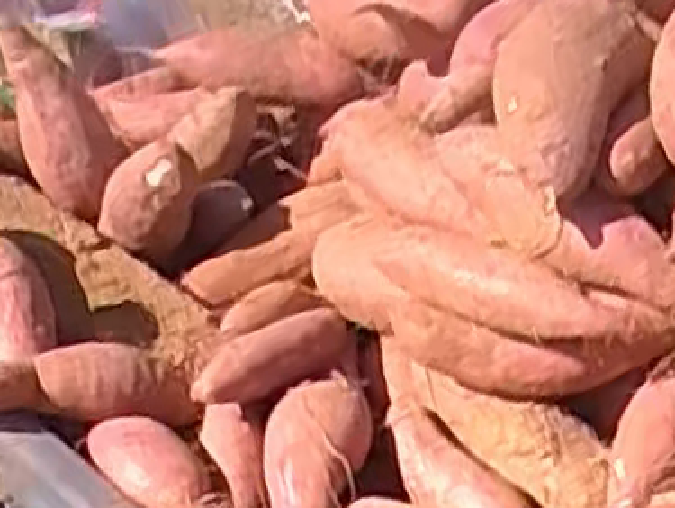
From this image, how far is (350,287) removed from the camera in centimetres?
73.8

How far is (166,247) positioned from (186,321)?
8.1 centimetres

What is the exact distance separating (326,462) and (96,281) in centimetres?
23.9

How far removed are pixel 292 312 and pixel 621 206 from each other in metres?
0.194

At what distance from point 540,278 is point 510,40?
0.116 metres

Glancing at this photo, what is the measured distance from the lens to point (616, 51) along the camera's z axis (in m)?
0.629

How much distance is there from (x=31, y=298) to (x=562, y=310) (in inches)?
11.18

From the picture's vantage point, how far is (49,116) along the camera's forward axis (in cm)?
83.9

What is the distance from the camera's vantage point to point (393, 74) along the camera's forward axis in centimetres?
80.4

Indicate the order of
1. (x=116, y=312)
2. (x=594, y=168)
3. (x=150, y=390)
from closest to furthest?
1. (x=594, y=168)
2. (x=150, y=390)
3. (x=116, y=312)

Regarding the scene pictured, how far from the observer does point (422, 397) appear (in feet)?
2.218

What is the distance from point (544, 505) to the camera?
0.641 meters

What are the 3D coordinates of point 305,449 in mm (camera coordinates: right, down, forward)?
(-15, 93, 623)

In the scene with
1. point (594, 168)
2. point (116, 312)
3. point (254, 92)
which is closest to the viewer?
point (594, 168)

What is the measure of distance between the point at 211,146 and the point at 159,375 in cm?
23.7

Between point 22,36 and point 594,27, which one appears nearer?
point 594,27

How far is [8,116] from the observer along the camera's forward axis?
0.869m

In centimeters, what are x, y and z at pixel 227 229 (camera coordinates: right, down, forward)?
(-7.0, -1.5, 85.0)

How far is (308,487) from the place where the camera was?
61.5 centimetres

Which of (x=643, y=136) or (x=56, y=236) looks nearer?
(x=643, y=136)

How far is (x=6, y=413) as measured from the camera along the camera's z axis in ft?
2.085

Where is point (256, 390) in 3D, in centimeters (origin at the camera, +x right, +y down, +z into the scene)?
(-4.1, 6.8, 66.2)

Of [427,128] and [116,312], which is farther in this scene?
[116,312]
